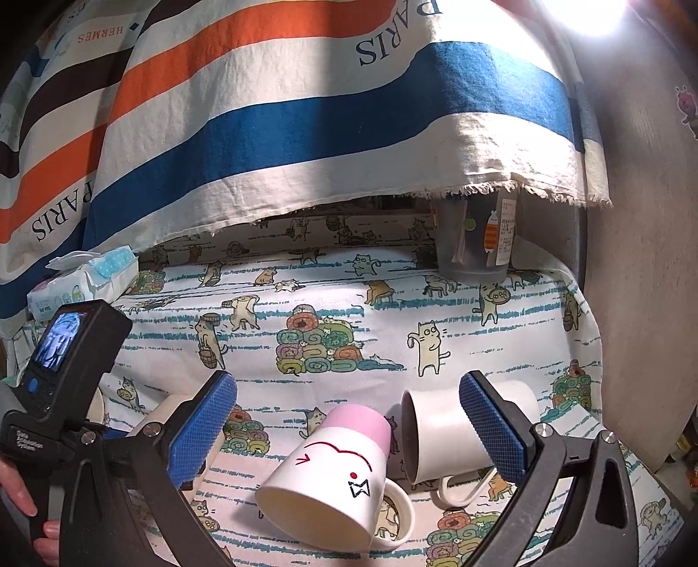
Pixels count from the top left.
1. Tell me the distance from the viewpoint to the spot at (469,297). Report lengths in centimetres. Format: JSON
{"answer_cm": 22.7}
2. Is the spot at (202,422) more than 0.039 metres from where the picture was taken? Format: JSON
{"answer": true}
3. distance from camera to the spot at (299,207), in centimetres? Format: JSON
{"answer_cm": 23.9}
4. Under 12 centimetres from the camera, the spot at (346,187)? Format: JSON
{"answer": false}
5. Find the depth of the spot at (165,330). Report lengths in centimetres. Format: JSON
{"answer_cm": 21.4}
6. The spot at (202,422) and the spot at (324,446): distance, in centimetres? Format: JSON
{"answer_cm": 10.2}
